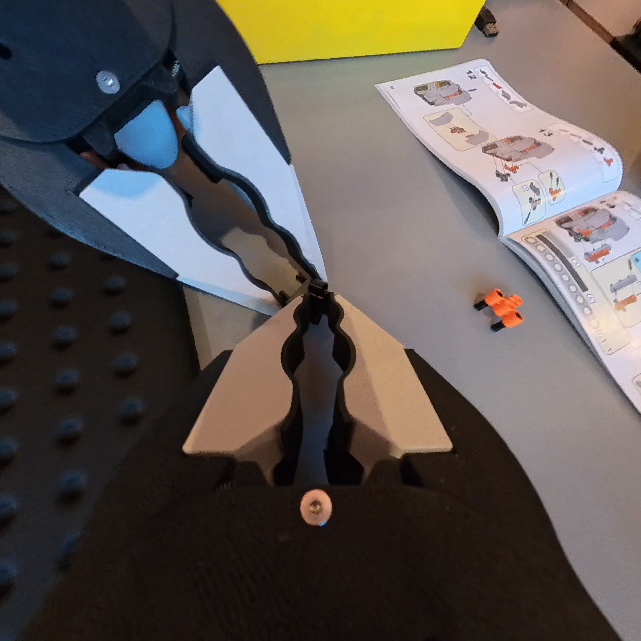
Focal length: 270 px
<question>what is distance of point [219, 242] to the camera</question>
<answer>about 17.5 cm</answer>
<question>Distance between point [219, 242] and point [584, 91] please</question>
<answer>about 38.7 cm</answer>
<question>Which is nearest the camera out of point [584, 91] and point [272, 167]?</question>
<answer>point [272, 167]</answer>
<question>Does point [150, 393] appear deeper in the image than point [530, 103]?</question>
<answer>no</answer>
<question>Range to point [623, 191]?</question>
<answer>about 21.7 cm</answer>
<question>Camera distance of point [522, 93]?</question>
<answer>about 26.0 cm</answer>
